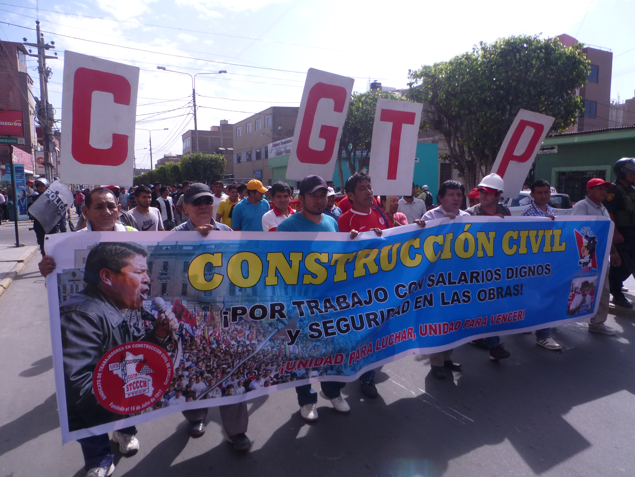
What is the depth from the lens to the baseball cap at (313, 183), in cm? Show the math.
Edges: (299, 190), (326, 182)
Physical size across the line of sight ≈ 19.4 cm
Apparent size = √((326 - 299)² + (190 - 182)²) = 28 px
Focal length ≈ 440 px
Depth = focal length × physical size / apparent size = 440 × 19.4 / 28 = 304.9 cm
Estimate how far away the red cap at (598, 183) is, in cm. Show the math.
Edges: (586, 186), (611, 183)
Physical size across the line of sight ≈ 28.4 cm
Apparent size = √((611 - 586)² + (186 - 183)²) = 25 px
Depth = focal length × physical size / apparent size = 440 × 28.4 / 25 = 499.8 cm
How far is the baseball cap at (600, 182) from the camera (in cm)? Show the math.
Edges: (586, 186), (611, 183)
Physical size across the line of sight ≈ 28.4 cm
Apparent size = √((611 - 586)² + (186 - 183)²) = 25 px
Depth = focal length × physical size / apparent size = 440 × 28.4 / 25 = 499.8 cm
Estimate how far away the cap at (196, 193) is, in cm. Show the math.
Edges: (183, 201), (212, 194)
Physical size across the line of sight ≈ 18.9 cm
Apparent size = √((212 - 183)² + (201 - 194)²) = 30 px
Depth = focal length × physical size / apparent size = 440 × 18.9 / 30 = 277.2 cm
